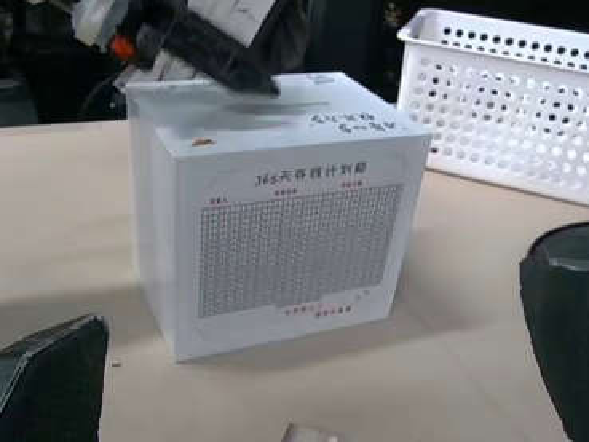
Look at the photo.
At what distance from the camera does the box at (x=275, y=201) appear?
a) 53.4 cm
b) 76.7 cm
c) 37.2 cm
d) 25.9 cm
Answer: c
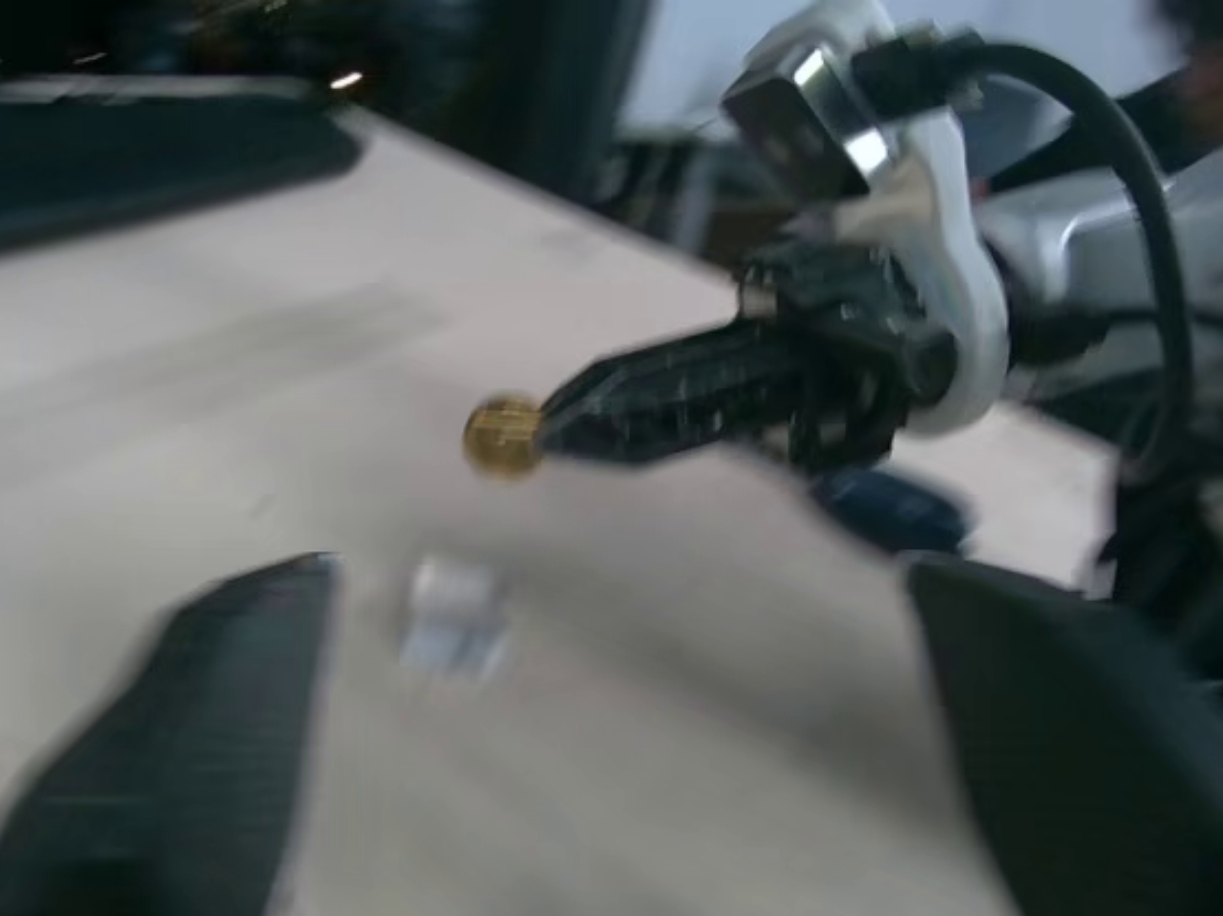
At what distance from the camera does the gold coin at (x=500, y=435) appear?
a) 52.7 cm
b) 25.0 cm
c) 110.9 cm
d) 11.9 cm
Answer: b
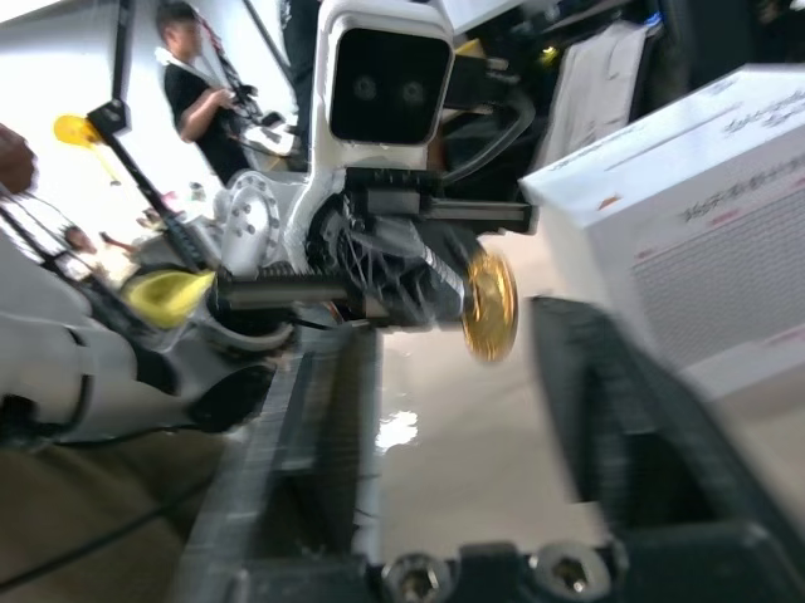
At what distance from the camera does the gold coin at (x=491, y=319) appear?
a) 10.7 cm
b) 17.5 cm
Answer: a
